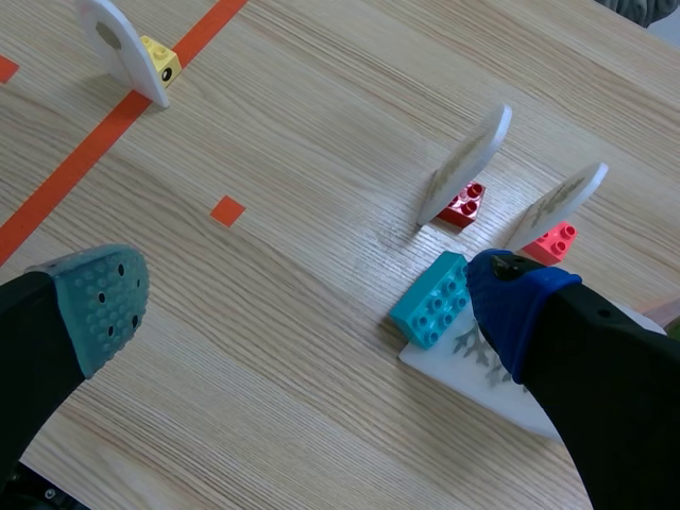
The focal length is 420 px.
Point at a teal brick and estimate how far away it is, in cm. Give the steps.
Position in the image: (430, 305)
Edge pixels: (406, 335), (465, 263)
Apparent size = sqrt((465 - 406)^2 + (335 - 263)^2) = 93 px
Physical size ≈ 6.6 cm
Distance from the camera = focal length * physical size / apparent size = 420 * 6.6 / 93 = 29.8 cm
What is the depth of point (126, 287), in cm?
10.2
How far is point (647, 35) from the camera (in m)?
0.42
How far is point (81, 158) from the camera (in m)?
0.32
